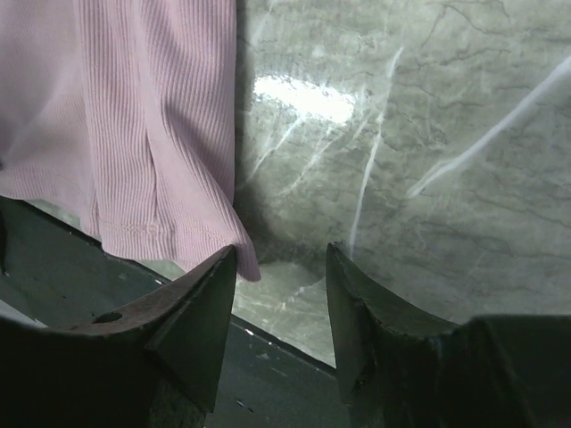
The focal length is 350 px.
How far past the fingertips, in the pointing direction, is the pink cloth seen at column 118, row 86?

5.0 centimetres

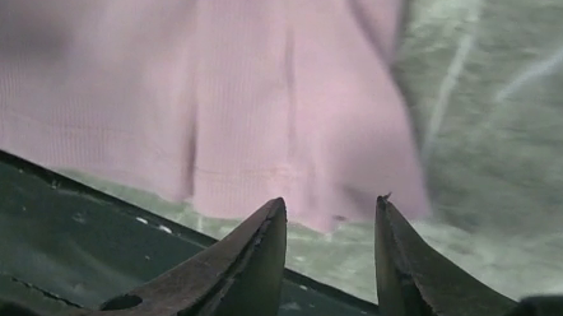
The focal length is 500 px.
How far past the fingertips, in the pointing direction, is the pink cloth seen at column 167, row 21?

7.0 centimetres

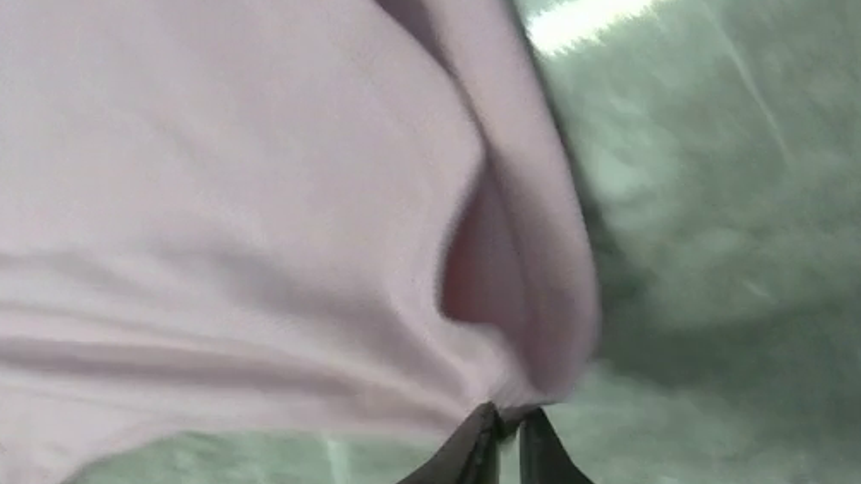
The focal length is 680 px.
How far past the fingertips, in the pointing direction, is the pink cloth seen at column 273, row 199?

6.4 centimetres

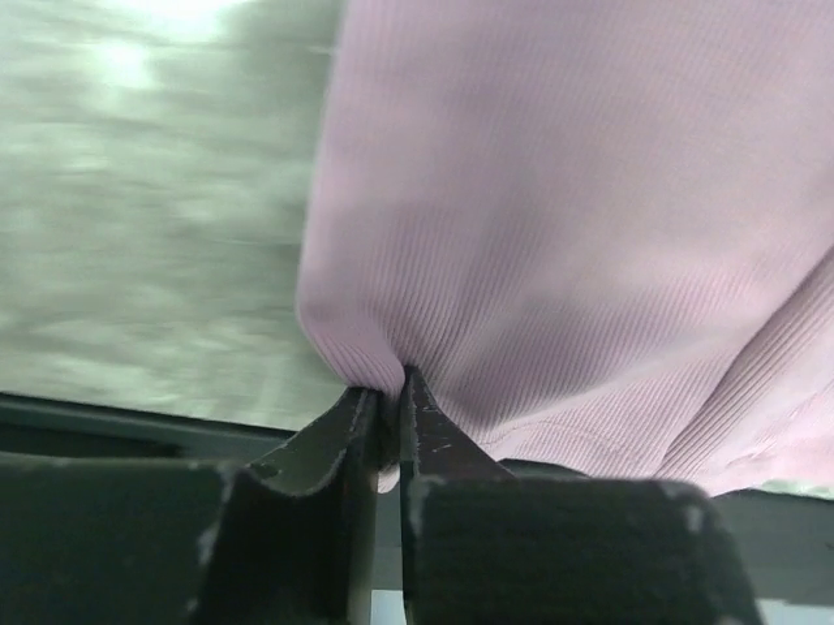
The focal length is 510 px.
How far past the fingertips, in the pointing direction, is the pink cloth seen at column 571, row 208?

1.0 centimetres

